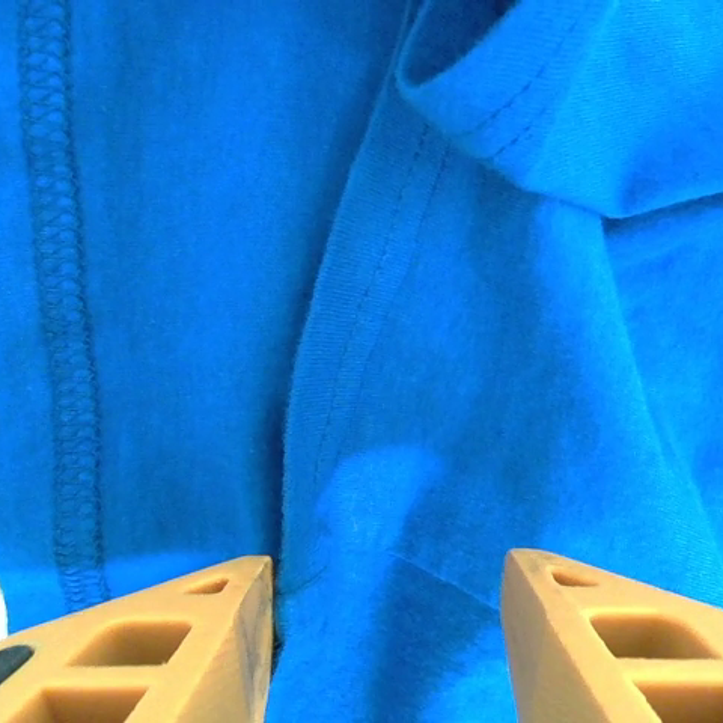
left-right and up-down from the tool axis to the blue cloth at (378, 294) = left: 0.2 cm; up: 3.8 cm
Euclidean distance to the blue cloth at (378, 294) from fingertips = 4.7 cm
